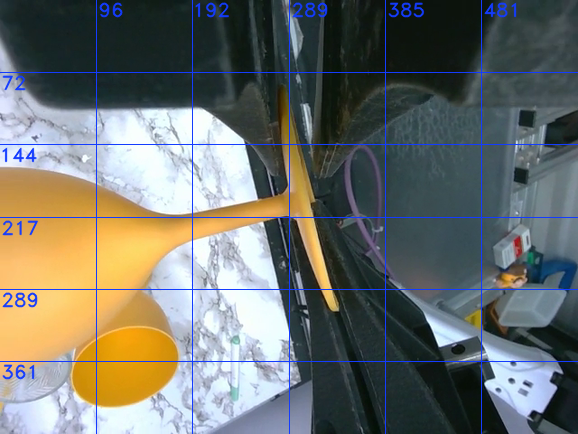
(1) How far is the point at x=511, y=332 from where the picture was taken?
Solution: Roughly 224.2 centimetres.
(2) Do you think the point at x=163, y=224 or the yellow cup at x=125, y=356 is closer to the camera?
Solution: The point at x=163, y=224 sits closer.
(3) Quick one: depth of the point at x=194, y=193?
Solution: The camera is 44.0 centimetres from the point at x=194, y=193.
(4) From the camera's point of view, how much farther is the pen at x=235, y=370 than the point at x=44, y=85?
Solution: Roughly 53.6 centimetres farther from the camera.
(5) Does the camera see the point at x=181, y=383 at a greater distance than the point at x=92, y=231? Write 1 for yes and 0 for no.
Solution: 1
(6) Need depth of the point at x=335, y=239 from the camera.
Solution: Roughly 13.7 centimetres.
